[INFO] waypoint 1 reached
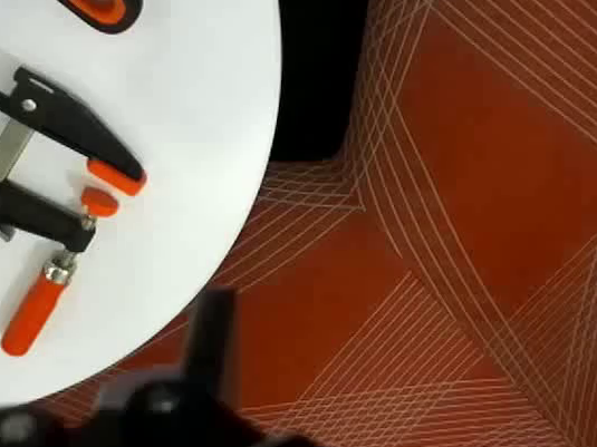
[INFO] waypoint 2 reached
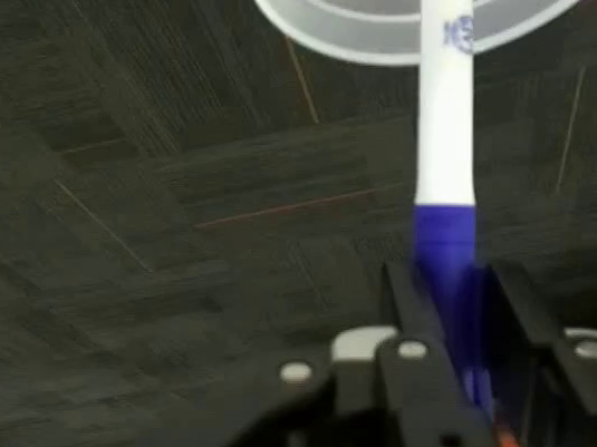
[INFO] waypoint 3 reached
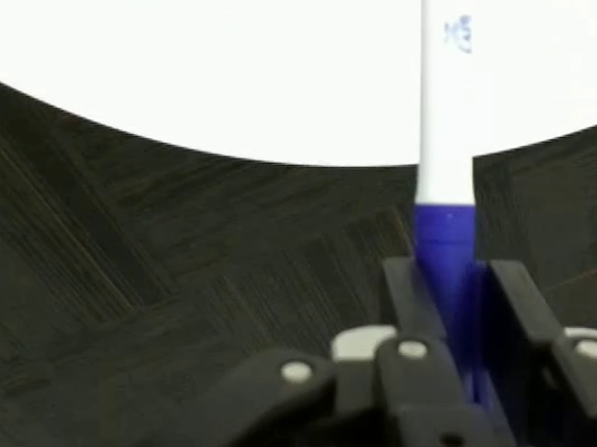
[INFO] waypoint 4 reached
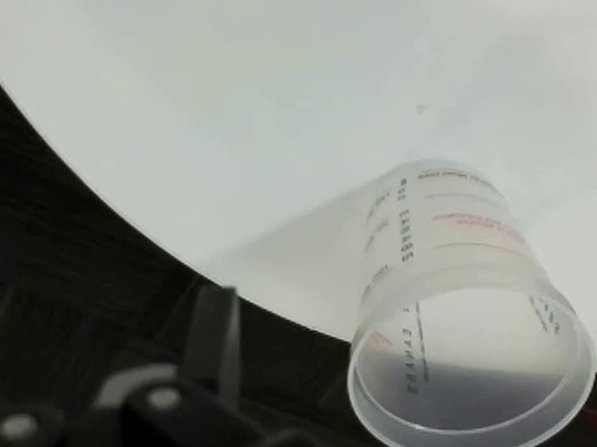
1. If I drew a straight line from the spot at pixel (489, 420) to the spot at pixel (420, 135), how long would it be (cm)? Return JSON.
{"estimate_cm": 13.0}
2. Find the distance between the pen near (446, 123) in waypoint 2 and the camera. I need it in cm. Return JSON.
{"estimate_cm": 16.4}
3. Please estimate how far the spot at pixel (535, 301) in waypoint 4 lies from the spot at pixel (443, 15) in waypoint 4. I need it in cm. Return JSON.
{"estimate_cm": 12.4}
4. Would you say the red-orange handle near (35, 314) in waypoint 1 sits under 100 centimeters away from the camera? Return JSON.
{"estimate": true}
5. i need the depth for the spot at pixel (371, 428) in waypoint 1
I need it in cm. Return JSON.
{"estimate_cm": 113.6}
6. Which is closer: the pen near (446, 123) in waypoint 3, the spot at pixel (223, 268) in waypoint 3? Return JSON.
{"estimate": "pen near (446, 123) in waypoint 3"}
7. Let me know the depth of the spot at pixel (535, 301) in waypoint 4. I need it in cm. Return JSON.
{"estimate_cm": 31.8}
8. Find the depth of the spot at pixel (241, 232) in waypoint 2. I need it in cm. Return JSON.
{"estimate_cm": 239.1}
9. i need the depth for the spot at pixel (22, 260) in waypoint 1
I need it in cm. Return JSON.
{"estimate_cm": 59.8}
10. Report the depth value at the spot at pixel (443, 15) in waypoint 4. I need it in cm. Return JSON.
{"estimate_cm": 34.3}
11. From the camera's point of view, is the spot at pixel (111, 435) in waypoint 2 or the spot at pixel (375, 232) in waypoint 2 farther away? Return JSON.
{"estimate": "spot at pixel (111, 435) in waypoint 2"}
